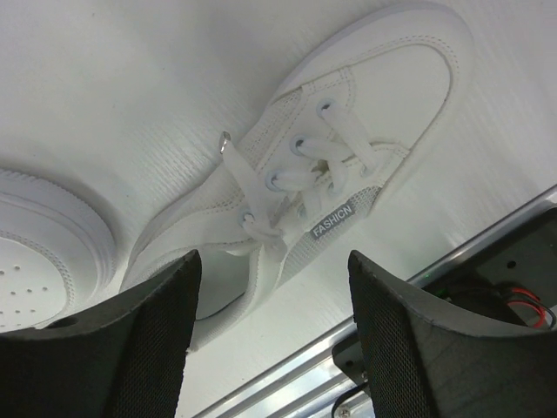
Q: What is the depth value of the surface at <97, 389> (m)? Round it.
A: 0.06 m
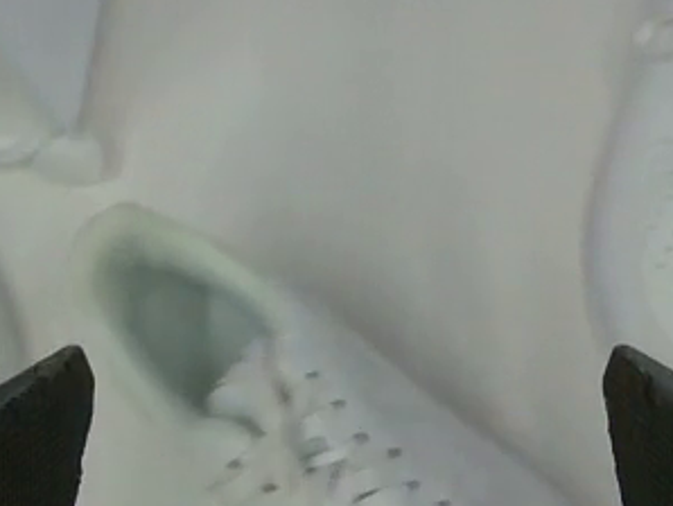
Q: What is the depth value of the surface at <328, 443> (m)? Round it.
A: 0.30 m
